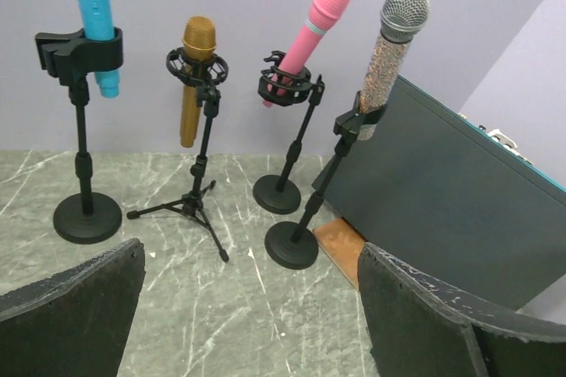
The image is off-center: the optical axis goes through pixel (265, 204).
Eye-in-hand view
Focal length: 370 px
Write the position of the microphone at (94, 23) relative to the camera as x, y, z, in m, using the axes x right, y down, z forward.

[-0.196, -0.207, 0.411]

